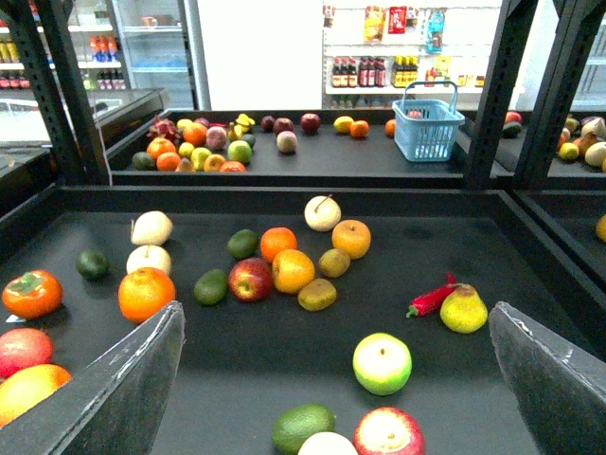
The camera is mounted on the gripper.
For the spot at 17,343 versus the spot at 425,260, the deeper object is the spot at 425,260.
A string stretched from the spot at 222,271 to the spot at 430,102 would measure 46.5 inches.
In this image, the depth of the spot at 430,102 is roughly 59.1 inches.
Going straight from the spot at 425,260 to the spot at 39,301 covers 29.7 inches.
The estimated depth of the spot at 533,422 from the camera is 3.3 inches.
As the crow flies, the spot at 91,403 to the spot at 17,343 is 24.9 inches.
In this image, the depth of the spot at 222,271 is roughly 28.7 inches.
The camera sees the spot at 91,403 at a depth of 2.6 inches.
